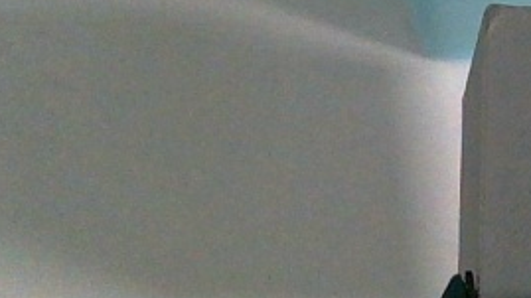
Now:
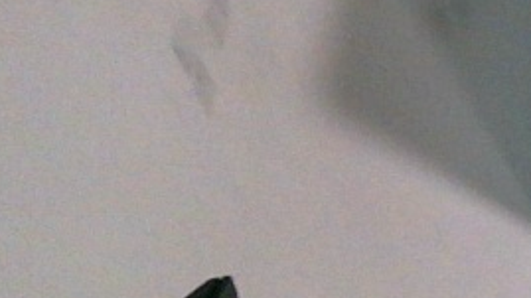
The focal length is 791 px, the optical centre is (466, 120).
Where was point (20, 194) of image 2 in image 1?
out of view
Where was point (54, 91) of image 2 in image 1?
out of view
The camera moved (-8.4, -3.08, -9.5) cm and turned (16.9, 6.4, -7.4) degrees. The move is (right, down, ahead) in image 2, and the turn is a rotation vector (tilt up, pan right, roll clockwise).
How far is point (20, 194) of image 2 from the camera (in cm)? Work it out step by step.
In image 1: out of view, so can't triangulate
Depth ≈ 35.0 cm
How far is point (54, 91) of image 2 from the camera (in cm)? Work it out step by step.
In image 1: out of view, so can't triangulate
Depth ≈ 37.9 cm
